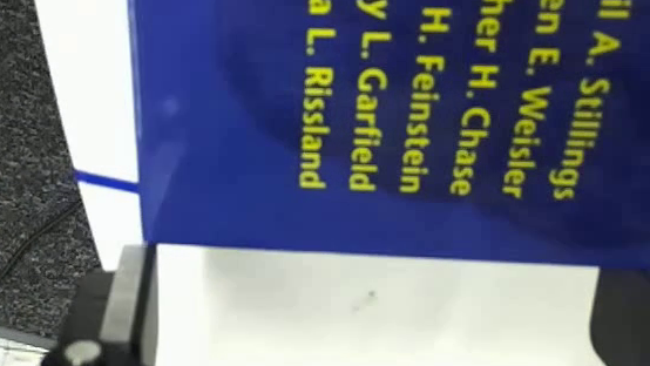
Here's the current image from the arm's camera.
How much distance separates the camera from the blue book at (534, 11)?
12.4cm

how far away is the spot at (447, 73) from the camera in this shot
12.9cm

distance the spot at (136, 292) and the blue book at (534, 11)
7.7cm

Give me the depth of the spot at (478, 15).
12.4cm

